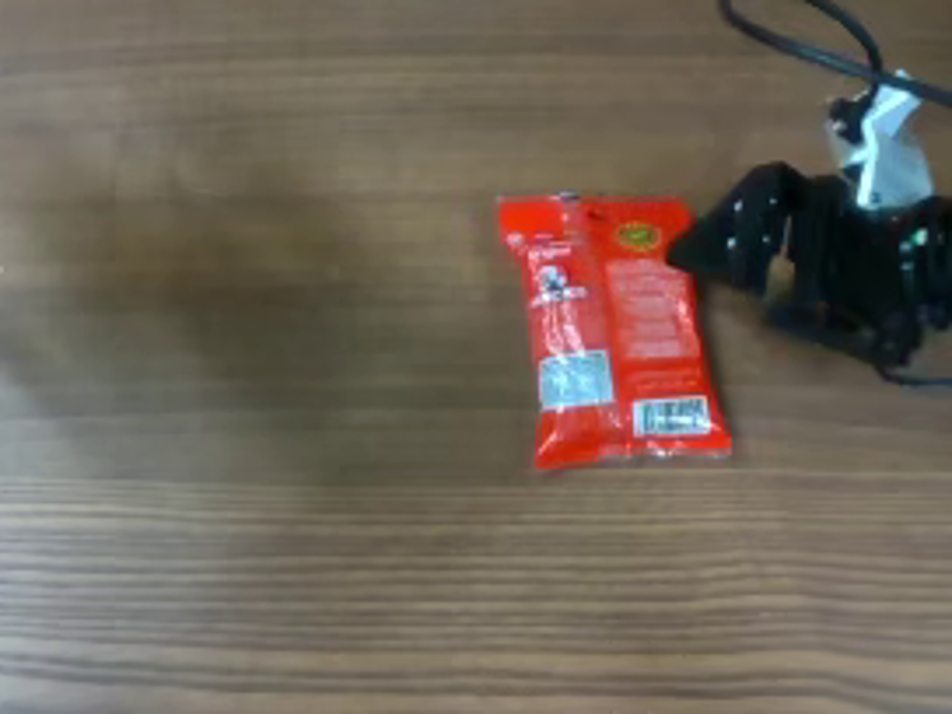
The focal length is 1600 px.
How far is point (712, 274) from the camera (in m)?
0.84
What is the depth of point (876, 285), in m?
0.81
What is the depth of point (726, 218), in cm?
85.5
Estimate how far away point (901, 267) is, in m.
0.80
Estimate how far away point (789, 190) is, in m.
0.83
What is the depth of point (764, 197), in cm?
82.0
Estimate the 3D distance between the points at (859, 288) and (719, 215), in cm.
8.3
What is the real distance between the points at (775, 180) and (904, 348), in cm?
12.4
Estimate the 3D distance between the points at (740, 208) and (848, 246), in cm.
6.0
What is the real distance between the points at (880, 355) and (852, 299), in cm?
6.6
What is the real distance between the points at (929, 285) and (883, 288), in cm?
2.5
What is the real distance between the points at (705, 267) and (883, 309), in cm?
9.3
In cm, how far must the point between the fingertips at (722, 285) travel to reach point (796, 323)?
5.2
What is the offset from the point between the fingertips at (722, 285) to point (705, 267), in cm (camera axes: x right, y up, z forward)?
-2.4, 0.6, -6.2
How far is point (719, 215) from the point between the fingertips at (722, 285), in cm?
7.1
